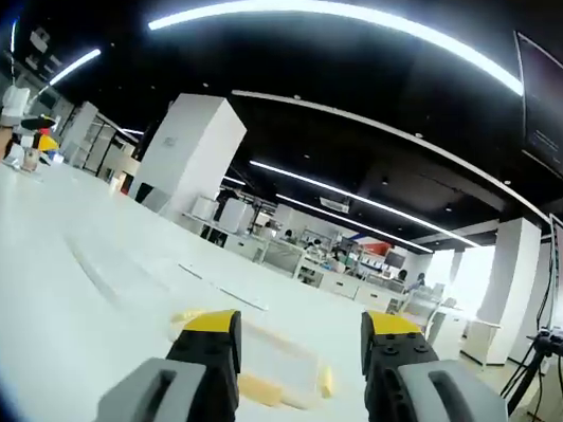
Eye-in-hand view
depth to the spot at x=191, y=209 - 3.38 m.
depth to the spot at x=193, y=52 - 2.57 m.
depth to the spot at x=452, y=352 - 1.82 m.
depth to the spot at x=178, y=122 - 3.29 m.
